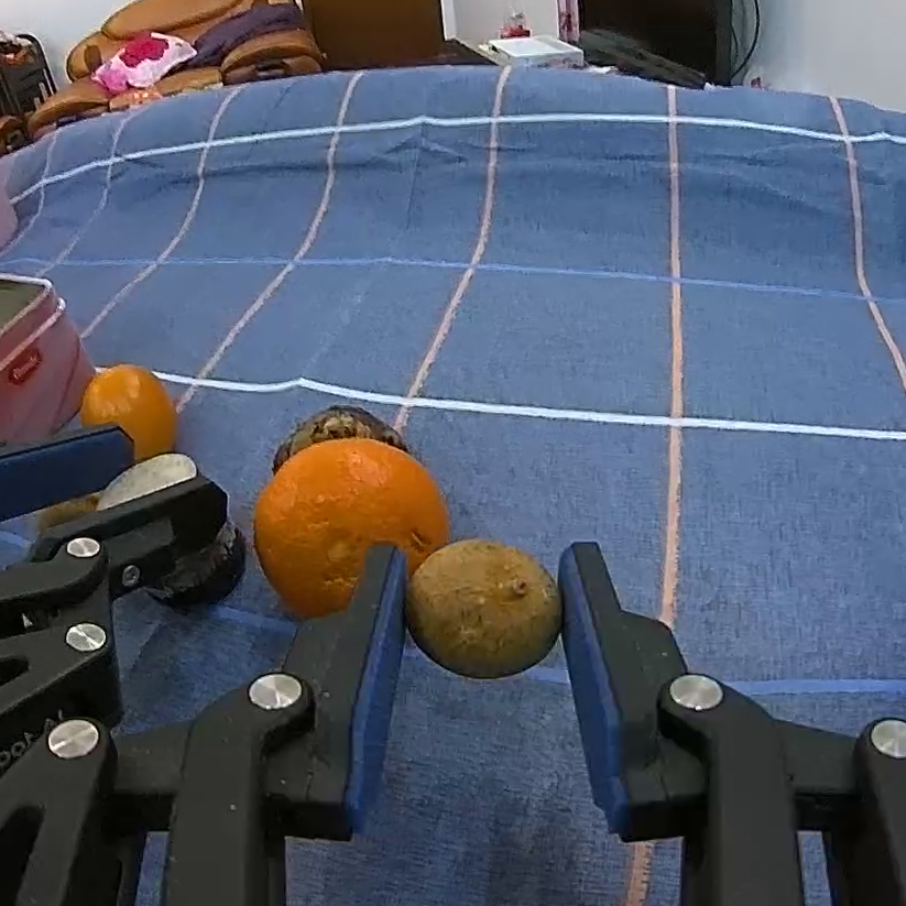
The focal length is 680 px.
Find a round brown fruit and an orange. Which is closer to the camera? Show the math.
Round brown fruit: pixel (483, 610), depth ≈ 10.6 cm
Orange: pixel (344, 495), depth ≈ 14.6 cm
Comparison: 10.6 < 14.6
Answer: round brown fruit
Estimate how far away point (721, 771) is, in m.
0.06
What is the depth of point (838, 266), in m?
0.27
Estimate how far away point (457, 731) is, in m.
0.14
